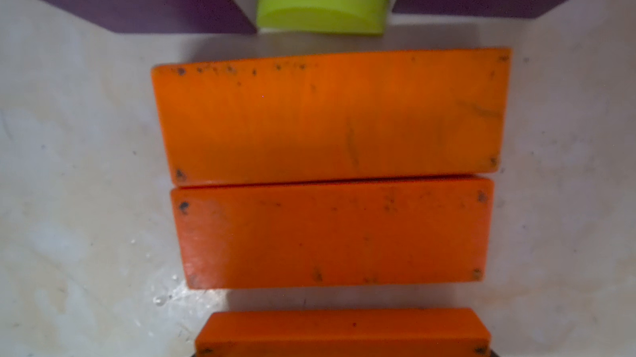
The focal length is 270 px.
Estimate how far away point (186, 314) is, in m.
0.100
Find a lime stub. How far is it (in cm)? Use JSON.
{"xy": [320, 7], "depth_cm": 6.3}
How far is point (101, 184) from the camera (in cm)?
8.8
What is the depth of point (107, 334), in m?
0.102
